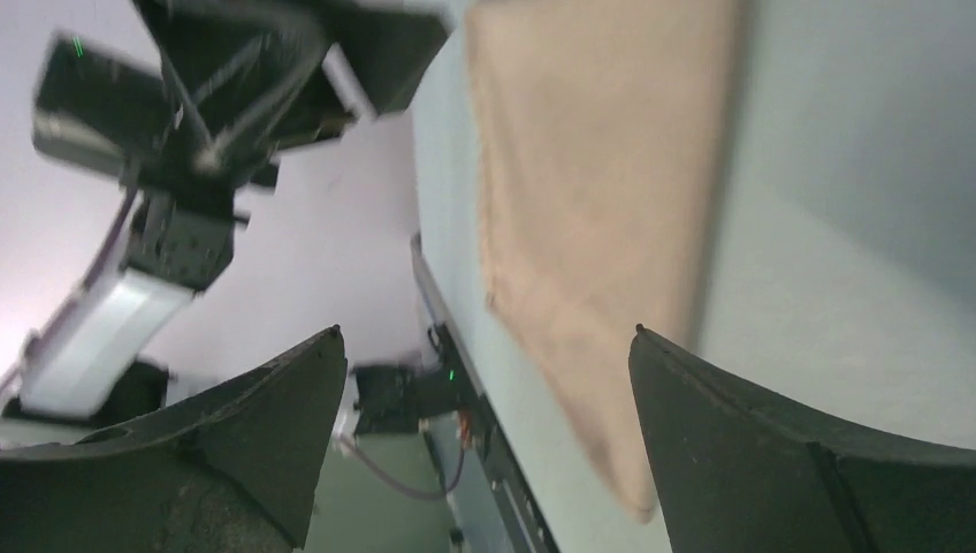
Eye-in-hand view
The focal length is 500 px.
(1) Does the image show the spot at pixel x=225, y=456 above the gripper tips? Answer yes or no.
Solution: No.
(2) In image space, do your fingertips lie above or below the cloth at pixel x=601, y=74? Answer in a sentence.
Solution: The fingertips appear below the cloth at pixel x=601, y=74 in the 2D image.
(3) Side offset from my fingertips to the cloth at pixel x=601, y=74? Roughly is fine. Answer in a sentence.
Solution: The side-to-side move that centers the gripper on the cloth at pixel x=601, y=74 is 5 cm to the right.
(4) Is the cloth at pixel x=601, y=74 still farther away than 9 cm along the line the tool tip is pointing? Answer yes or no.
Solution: yes
